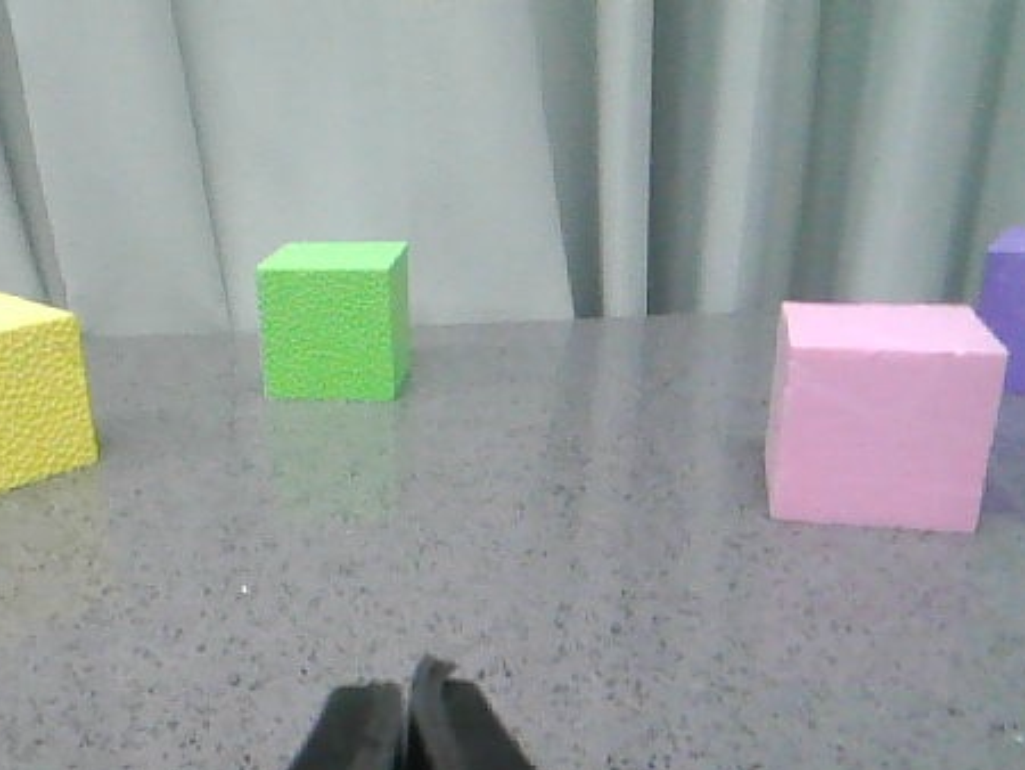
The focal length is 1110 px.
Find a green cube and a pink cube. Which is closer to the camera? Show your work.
Green cube: at (333, 297), depth ≈ 49.2 cm
Pink cube: at (889, 388), depth ≈ 35.0 cm
Depths: 35.0 < 49.2
Closer to the camera: pink cube
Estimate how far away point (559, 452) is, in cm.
44.0
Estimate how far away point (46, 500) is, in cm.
41.5
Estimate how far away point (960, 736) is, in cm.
26.3
